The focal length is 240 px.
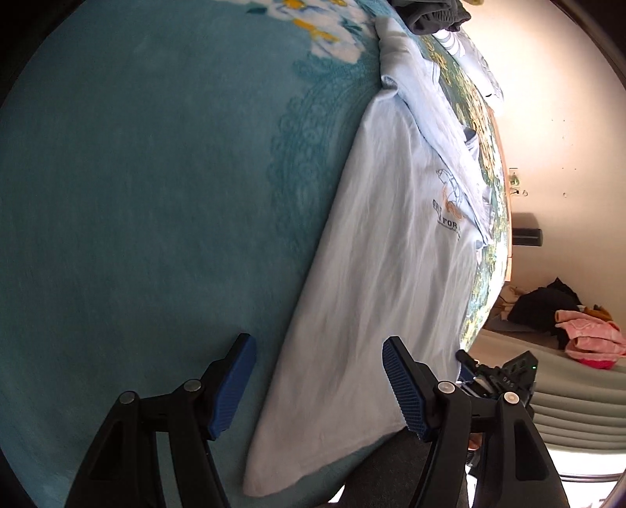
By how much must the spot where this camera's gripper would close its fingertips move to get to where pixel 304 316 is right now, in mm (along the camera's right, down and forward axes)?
(-6, -10, 4)

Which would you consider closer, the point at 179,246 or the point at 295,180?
the point at 179,246

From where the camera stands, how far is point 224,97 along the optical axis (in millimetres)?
92

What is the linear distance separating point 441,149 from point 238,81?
0.754 feet

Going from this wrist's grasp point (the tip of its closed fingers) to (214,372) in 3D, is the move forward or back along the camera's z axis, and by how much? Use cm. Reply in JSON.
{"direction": "back", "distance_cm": 4.9}

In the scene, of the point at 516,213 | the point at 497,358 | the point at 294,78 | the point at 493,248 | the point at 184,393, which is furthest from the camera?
the point at 516,213

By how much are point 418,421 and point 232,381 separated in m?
0.07

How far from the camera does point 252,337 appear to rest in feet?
0.36

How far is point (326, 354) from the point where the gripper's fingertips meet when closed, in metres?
0.03

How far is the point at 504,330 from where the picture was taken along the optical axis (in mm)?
1496

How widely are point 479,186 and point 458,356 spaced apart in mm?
298

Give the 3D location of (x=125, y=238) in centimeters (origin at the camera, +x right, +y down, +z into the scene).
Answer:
(-7.8, -1.4, 7.5)

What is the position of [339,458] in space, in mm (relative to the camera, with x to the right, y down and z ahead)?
(21, 170, 173)

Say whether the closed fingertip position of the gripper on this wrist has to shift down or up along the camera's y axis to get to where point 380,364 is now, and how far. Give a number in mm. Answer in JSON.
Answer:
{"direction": "down", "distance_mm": 43}

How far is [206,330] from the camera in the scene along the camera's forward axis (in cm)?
10.0

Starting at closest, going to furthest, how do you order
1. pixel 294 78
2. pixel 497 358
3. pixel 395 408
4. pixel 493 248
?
pixel 294 78
pixel 395 408
pixel 493 248
pixel 497 358

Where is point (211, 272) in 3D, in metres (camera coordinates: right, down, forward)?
(-0.047, -0.001, 0.101)

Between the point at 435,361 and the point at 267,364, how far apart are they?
240 millimetres

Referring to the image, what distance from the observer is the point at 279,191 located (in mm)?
120

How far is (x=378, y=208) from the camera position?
15.7 centimetres

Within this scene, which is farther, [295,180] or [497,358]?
[497,358]

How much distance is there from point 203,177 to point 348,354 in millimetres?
142

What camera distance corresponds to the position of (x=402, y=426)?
0.790 ft

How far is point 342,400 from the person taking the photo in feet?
0.54

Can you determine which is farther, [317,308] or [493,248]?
[493,248]

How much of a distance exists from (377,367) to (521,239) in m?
1.97

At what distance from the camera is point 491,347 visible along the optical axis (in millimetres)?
1106
